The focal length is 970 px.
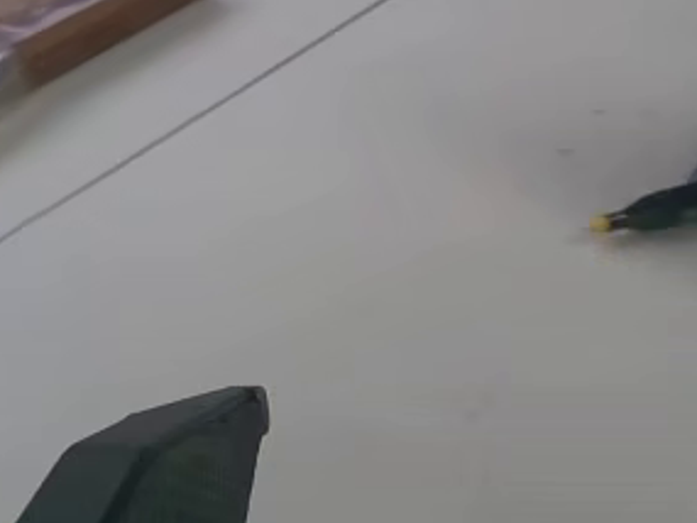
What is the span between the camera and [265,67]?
0.335 metres

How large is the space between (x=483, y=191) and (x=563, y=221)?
0.025m

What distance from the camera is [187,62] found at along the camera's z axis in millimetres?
339

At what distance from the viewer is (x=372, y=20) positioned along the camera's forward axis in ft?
1.176

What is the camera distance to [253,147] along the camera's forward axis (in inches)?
11.83

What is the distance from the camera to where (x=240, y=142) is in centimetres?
30.2

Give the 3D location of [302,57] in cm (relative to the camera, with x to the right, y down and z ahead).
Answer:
(-1.4, -6.8, 34.0)

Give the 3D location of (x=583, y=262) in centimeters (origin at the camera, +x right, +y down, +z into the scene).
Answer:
(6.1, 0.0, 24.8)

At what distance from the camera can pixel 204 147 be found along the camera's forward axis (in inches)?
11.88

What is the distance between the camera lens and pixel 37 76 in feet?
1.067

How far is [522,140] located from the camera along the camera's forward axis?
11.50 inches

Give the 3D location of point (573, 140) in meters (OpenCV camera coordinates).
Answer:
(0.068, -0.037, 0.290)

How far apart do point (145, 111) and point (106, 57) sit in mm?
36

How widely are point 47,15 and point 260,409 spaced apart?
26.4 centimetres

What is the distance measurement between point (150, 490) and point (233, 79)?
0.267 meters

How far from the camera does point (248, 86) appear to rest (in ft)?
1.071

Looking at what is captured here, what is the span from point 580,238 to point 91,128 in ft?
0.498
